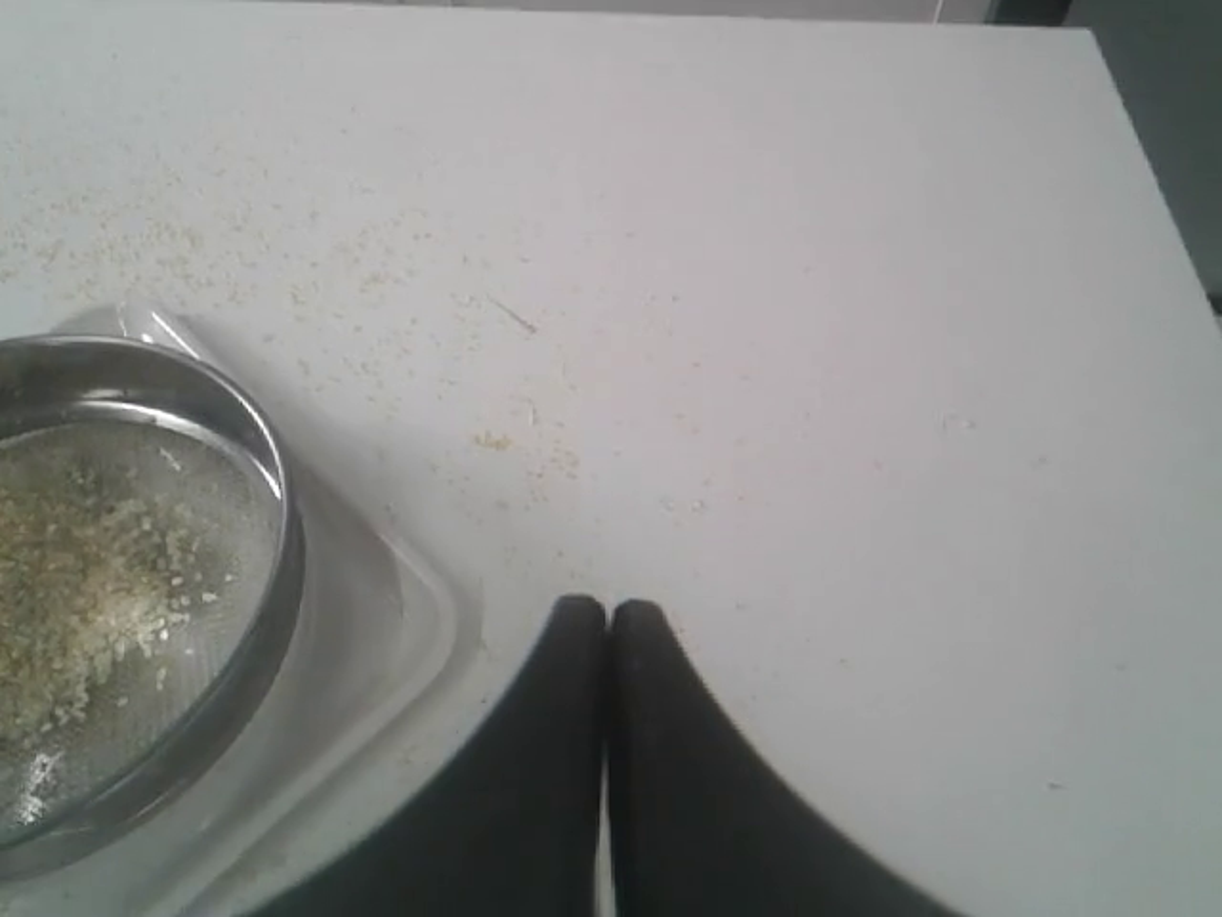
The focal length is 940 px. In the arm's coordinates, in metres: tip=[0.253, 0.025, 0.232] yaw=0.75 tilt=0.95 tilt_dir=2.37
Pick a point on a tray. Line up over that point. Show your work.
Tray: at (375, 639)
Where the gripper would land: (626, 904)
Gap right in the picture ≈ -0.095 m
Gap up in the picture ≈ 0.087 m
Picture right, in the arm's axes = (cos(yaw), sin(yaw)) = (cos(0.75), sin(0.75)) = (0.732, 0.682)
Picture up, in the arm's axes = (-sin(yaw), cos(yaw)) = (-0.682, 0.732)
Move = gap right * picture right + gap up * picture up = -0.095 * (0.732, 0.682) + 0.087 * (-0.682, 0.732) = (-0.129, -0.001) m
New position = tip + move = (0.253, 0.025) + (-0.129, -0.001) = (0.124, 0.024) m
Distance to move = sqrt((-0.129)^2 + (-0.001)^2) = 0.129 m
Lined up to begin with (within 0.02 m)? 0.129 >= 0.02, so no
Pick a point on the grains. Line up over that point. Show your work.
Grains: at (94, 574)
Where the gripper would land: (626, 904)
Gap right in the picture ≈ -0.194 m
Gap up in the picture ≈ 0.103 m
Picture right, in the arm's axes = (cos(yaw), sin(yaw)) = (cos(0.75), sin(0.75)) = (0.732, 0.682)
Picture up, in the arm's axes = (-sin(yaw), cos(yaw)) = (-0.682, 0.732)
Move = gap right * picture right + gap up * picture up = -0.194 * (0.732, 0.682) + 0.103 * (-0.682, 0.732) = (-0.212, -0.057) m
New position = tip + move = (0.253, 0.025) + (-0.212, -0.057) = (0.041, -0.032) m
Distance to move = sqrt((-0.212)^2 + (-0.057)^2) = 0.220 m
Lined up to begin with (within 0.02 m)? 0.220 >= 0.02, so no
